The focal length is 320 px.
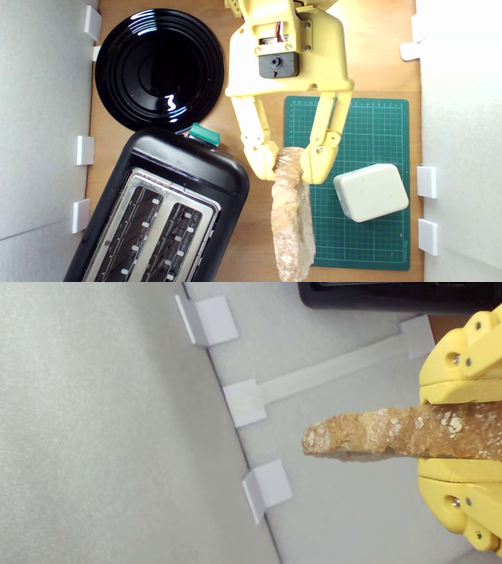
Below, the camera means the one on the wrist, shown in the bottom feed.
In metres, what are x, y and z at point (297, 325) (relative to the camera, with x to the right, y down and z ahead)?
(0.074, -0.153, 0.519)

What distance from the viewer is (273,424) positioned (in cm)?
54.5

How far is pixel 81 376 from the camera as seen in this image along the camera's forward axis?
343mm

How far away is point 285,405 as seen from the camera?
539 millimetres

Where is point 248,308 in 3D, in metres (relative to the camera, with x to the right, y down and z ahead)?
(-0.004, -0.176, 0.505)

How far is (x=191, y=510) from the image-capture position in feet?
1.381

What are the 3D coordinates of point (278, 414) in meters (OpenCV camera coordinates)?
(0.046, -0.014, 0.542)

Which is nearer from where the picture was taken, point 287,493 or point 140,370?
point 140,370

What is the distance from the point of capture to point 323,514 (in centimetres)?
58.6

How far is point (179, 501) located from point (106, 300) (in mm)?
251

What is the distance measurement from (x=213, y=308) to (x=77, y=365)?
22.0 cm

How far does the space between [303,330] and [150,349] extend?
0.805ft

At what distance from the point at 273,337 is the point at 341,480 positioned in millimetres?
274

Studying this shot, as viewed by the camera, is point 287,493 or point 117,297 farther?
point 287,493

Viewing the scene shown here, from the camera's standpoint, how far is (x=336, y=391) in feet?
1.773

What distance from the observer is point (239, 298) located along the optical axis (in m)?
0.500

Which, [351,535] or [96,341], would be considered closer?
[96,341]

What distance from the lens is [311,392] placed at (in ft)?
1.764

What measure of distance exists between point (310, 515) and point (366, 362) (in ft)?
0.927

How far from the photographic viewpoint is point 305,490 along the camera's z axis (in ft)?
1.898

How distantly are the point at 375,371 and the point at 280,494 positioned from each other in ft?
0.857
